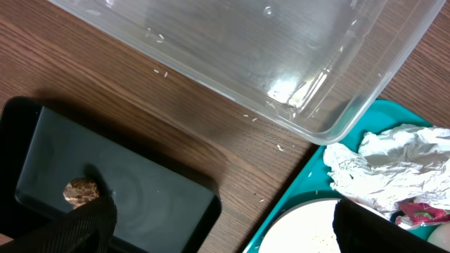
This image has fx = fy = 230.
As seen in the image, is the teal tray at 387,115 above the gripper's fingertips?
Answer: yes
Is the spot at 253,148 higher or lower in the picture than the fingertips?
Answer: higher
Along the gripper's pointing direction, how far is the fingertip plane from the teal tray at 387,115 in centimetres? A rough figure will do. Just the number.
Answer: 17
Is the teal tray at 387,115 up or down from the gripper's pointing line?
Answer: down
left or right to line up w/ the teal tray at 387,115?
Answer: right
